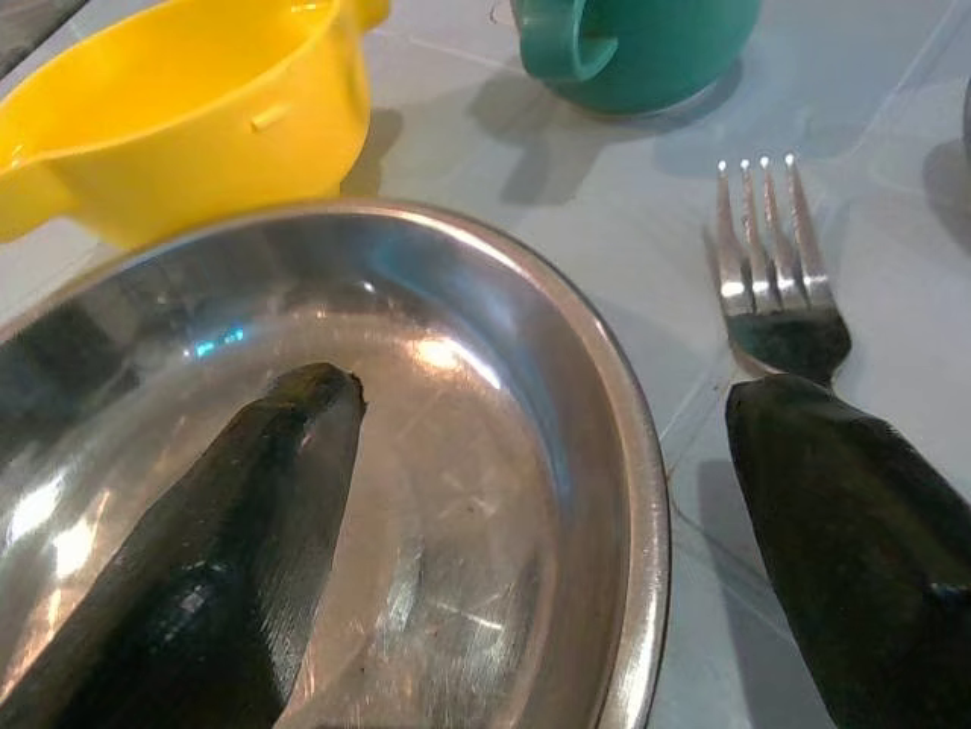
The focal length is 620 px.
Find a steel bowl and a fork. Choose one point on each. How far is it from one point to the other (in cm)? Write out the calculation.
Steel bowl: at (496, 591), depth ~ 11.4 cm
Fork: at (783, 319), depth ~ 13.1 cm
Gap across the image ~ 8.0 cm
Depth gap = 13.1 - 11.4 = 1.7 cm
Distance = sqrt(gap across the image**2 + depth gap**2) = sqrt(8.0**2 + 1.7**2) = 8.2 cm
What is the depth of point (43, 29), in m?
0.436
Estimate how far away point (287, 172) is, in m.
0.167
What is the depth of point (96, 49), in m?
0.197
